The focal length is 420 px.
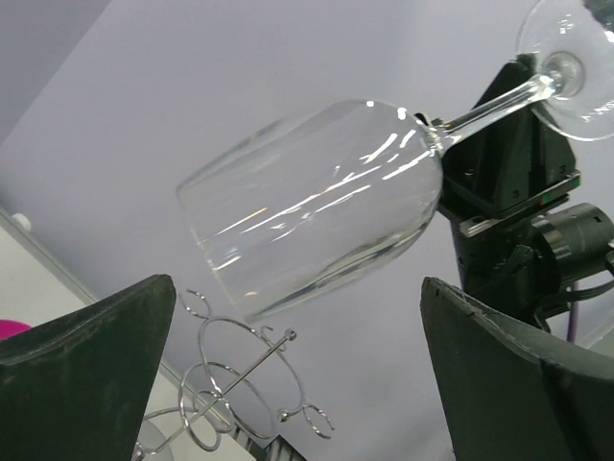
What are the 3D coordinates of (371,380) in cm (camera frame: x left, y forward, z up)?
(-12.1, 76.9, -28.0)

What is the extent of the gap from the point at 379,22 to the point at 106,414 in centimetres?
69.1

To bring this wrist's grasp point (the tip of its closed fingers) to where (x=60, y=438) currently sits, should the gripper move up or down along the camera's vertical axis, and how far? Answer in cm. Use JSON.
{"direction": "down", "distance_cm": 2.3}

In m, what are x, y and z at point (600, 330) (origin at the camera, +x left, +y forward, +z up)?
(-0.559, 0.777, -0.191)

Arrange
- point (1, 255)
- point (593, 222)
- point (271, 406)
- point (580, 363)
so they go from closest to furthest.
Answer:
point (580, 363), point (593, 222), point (1, 255), point (271, 406)

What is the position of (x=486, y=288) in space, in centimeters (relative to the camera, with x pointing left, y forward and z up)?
(-14.0, 32.0, -4.5)

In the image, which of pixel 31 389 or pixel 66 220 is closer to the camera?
pixel 31 389

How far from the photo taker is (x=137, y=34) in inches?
26.63

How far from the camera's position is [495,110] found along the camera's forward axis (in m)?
0.22

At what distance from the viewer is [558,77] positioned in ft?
0.71

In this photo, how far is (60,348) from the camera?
0.08 meters

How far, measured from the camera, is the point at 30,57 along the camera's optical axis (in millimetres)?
628

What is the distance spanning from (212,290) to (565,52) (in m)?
0.65

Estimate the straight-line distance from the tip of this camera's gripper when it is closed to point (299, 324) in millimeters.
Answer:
624

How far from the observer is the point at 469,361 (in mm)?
102

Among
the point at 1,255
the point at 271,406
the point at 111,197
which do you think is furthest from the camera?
the point at 271,406

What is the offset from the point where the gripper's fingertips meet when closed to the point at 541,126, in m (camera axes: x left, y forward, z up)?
(-0.136, 0.083, 0.078)

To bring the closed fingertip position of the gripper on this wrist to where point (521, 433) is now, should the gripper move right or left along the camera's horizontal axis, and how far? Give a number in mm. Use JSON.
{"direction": "right", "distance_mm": 44}

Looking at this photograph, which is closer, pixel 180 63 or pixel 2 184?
pixel 180 63

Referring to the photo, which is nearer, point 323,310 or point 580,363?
point 580,363

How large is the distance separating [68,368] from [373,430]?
2.654ft

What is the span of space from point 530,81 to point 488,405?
178 mm

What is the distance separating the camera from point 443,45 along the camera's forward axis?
662 mm

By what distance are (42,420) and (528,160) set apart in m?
0.26

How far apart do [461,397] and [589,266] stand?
26.3 cm

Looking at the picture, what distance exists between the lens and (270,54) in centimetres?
67.2

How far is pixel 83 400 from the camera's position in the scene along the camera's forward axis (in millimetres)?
92
